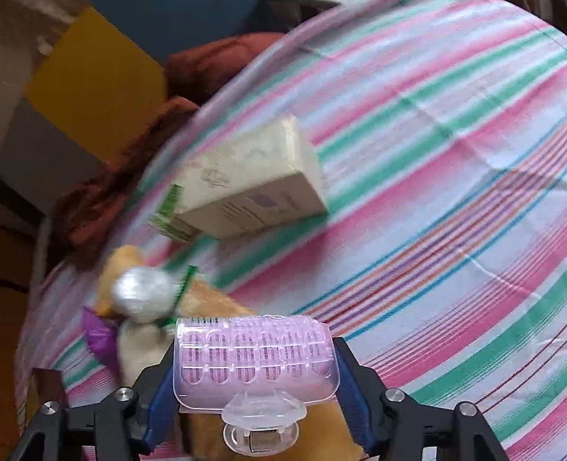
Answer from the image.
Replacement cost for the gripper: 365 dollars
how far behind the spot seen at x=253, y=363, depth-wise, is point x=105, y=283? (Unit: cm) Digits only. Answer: 14.0
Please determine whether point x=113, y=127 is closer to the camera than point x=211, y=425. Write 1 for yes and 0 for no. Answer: 0
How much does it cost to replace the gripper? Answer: Replacing the gripper costs 365 dollars.
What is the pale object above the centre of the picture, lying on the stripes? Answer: It is a cream-coloured rectangular box.
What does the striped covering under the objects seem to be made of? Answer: It seems to be made of fabric.
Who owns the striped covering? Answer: I can't tell from the photo who owns it.
